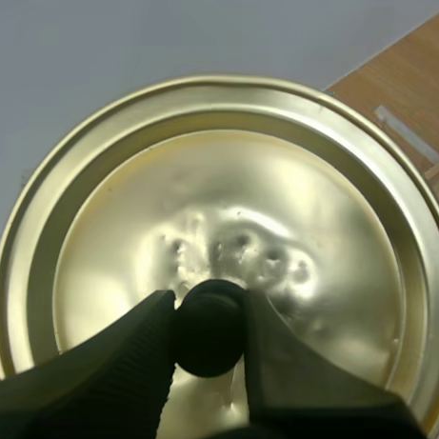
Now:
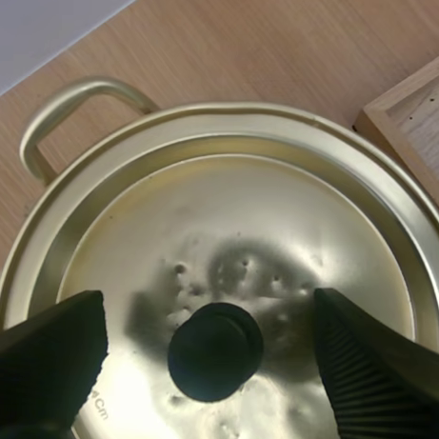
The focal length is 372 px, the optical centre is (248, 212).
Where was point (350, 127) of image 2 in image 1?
hidden
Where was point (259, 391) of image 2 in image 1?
hidden
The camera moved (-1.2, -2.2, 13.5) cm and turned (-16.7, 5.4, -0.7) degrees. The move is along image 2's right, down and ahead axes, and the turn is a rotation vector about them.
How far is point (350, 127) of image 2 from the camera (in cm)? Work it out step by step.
Same point in image 1: hidden, so can't triangulate
Estimated depth ≈ 21.2 cm
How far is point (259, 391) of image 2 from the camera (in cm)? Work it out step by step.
Same point in image 1: hidden, so can't triangulate
Estimated depth ≈ 12.4 cm
